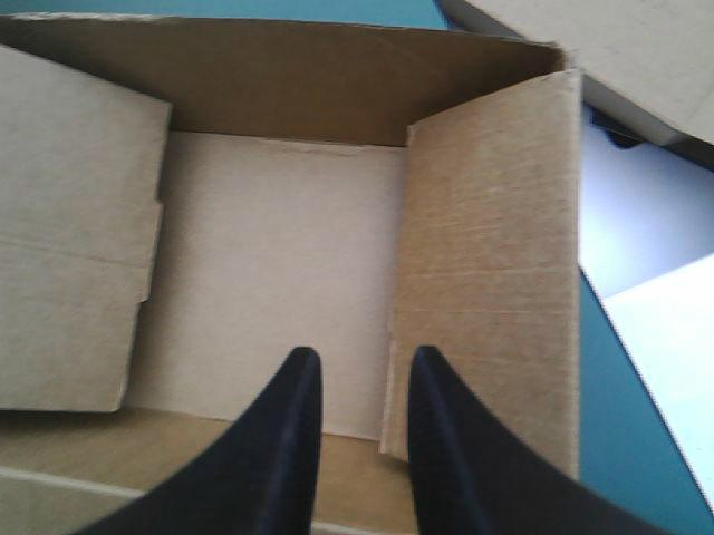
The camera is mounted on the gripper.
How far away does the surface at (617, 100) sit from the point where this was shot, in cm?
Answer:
48.6 centimeters
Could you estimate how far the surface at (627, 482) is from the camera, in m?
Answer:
0.291 meters
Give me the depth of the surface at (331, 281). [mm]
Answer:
331 millimeters
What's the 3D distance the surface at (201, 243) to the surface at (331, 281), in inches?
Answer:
3.4 inches
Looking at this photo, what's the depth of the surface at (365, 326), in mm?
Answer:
324 millimeters
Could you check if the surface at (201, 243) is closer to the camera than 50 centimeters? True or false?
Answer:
true
